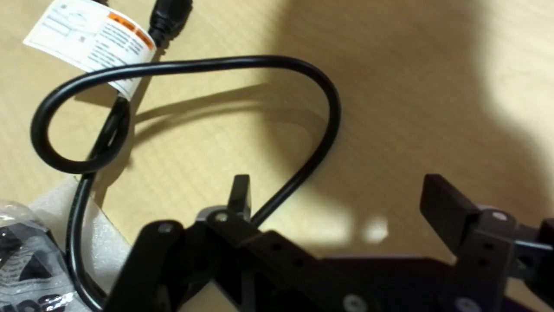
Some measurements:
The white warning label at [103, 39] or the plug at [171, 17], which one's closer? the white warning label
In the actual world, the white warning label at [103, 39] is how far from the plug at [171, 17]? 5.7 centimetres
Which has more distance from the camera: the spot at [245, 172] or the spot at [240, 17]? the spot at [240, 17]
